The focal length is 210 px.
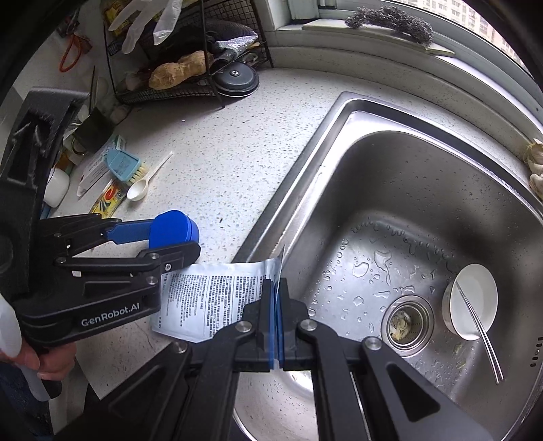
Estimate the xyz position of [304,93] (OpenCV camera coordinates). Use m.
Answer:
(0.045, -0.194, 0.240)

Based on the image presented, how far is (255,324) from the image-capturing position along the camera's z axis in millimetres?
83

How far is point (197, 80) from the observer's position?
0.231 m

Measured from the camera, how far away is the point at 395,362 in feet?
0.170

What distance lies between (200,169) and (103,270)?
0.162 meters

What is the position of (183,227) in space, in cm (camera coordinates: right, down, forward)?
(-6.9, -0.3, 14.9)

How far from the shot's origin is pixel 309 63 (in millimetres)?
252

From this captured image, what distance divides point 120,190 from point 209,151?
13.6 cm

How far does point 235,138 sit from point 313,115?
97mm

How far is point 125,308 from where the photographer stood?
0.076m

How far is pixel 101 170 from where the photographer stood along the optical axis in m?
0.262

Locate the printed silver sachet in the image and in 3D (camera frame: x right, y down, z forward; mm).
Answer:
[210,299], at (-45, 50, 139)

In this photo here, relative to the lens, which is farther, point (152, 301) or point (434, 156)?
point (434, 156)

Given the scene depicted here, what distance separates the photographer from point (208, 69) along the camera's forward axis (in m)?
0.202

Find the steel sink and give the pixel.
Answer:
[424,176]

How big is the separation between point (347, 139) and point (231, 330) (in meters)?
0.207

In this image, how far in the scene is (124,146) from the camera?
0.277 m

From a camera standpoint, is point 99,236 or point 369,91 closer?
point 99,236

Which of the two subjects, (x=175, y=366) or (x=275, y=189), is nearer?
(x=175, y=366)
